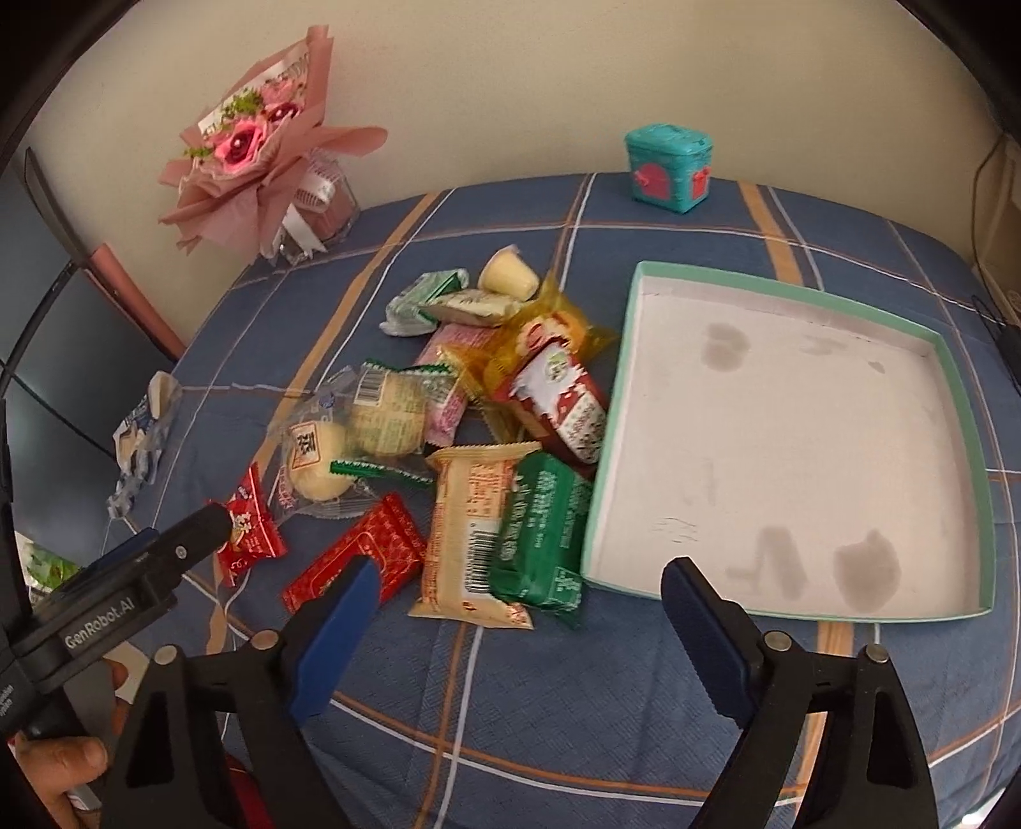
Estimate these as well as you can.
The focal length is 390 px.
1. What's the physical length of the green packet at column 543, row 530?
72 mm
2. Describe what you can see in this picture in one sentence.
A gripper is held over a table with a blue checked cloth, where a pile of wrapped snacks lies beside an empty, shallow white tray, with a bouquet and a small teal container near the wall.
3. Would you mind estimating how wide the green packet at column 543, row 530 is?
42 mm
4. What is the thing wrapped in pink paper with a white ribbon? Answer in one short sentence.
It is a bouquet of flowers.
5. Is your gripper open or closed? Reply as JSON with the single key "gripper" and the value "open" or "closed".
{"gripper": "open"}
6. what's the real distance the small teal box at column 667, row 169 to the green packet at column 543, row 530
368 mm
